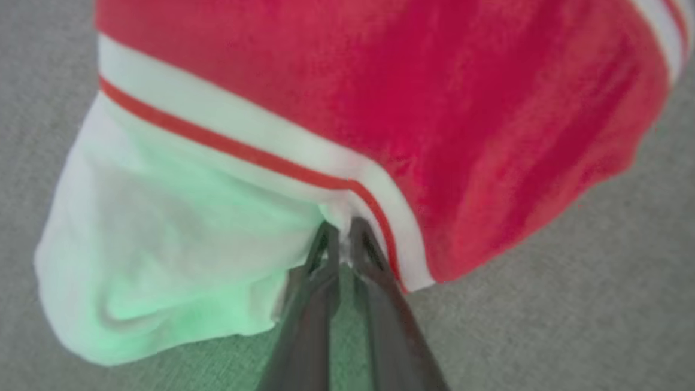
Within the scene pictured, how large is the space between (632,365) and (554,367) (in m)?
0.03

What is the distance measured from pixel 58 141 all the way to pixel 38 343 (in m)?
0.09

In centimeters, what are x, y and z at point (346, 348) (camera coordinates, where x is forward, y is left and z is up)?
(9.8, 0.0, -5.0)

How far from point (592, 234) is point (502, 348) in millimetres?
46

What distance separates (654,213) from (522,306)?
0.170ft

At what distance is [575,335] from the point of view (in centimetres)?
9.3

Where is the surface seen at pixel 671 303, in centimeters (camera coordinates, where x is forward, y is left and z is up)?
(9.2, -10.6, -3.6)

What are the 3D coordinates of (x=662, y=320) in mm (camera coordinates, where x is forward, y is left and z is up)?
(92, -103, -41)

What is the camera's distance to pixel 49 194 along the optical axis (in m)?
0.12

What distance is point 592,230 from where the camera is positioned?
92 millimetres

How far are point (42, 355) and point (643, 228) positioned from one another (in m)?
0.23

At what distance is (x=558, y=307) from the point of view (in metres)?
0.09

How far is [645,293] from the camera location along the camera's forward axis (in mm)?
92

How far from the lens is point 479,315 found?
0.10 meters

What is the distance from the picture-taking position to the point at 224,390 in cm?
10.4

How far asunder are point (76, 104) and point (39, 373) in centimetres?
11.4

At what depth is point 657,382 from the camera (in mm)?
93

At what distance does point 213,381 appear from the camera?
10.5 cm
